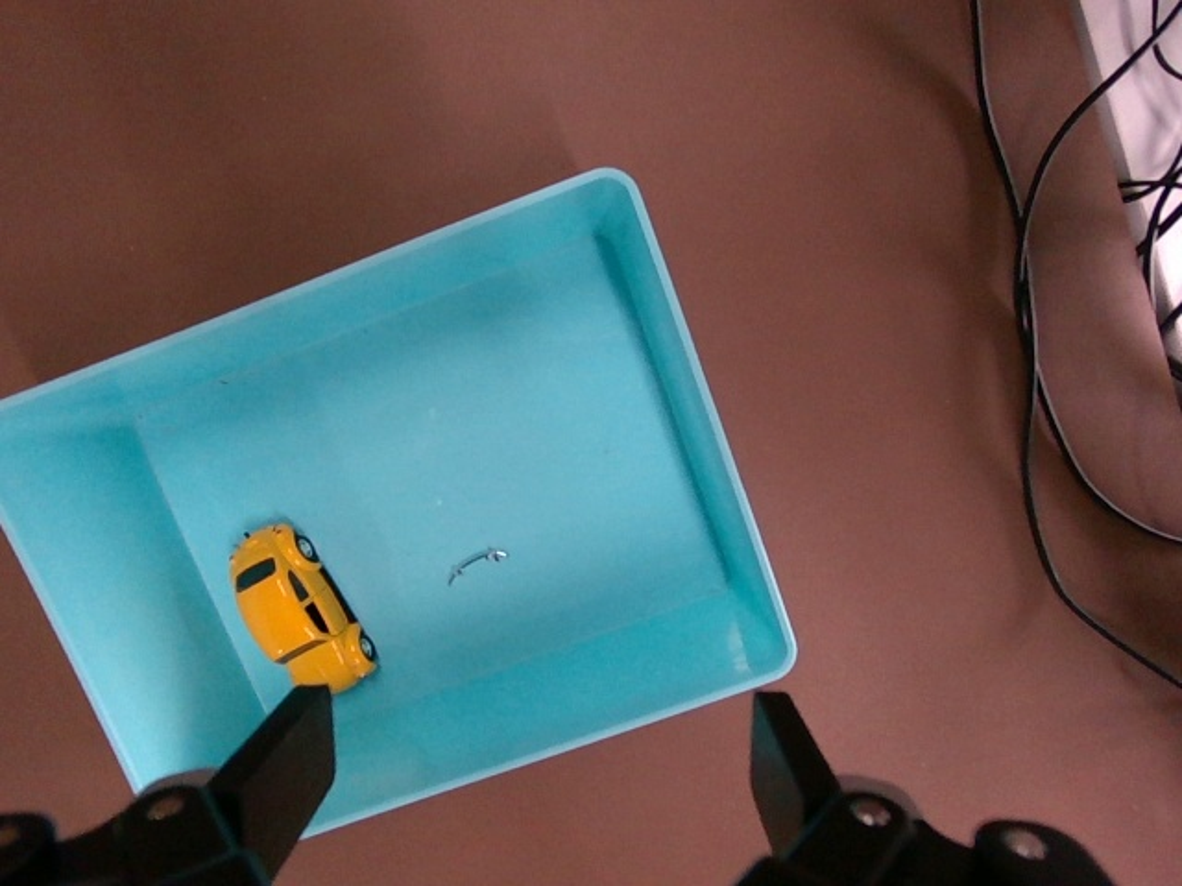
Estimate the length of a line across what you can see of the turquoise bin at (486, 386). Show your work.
Physical size: about 23.9 cm
Opposite edges: (296, 287), (467, 781)
Size in the image = sqrt((467 - 296)^2 + (781 - 287)^2) = 523 px
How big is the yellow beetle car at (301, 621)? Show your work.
Physical size: about 10.6 cm
Opposite edges: (247, 534), (344, 690)
Size in the image = sqrt((344 - 247)^2 + (690 - 534)^2) = 184 px
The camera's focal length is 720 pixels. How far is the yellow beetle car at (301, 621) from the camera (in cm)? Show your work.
Distance from the camera = focal length * physical size / size in the image = 720 * 10.6 / 184 = 41.5 cm
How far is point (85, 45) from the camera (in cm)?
38.8
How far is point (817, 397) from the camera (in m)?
0.412
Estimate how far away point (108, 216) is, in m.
0.401
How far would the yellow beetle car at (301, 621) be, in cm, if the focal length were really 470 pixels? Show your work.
Distance from the camera = focal length * physical size / size in the image = 470 * 10.6 / 184 = 27.1 cm
